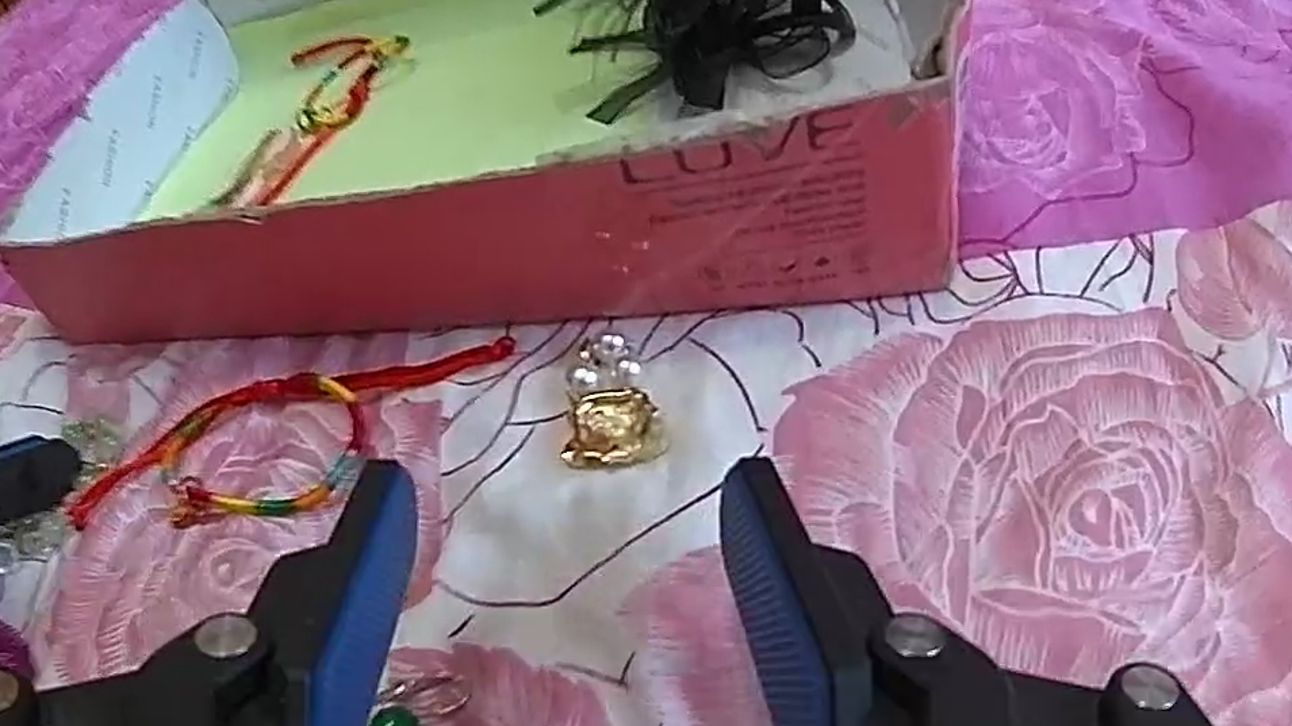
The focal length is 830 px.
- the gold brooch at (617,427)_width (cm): 1.7
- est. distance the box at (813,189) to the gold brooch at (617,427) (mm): 59
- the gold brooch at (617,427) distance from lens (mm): 160
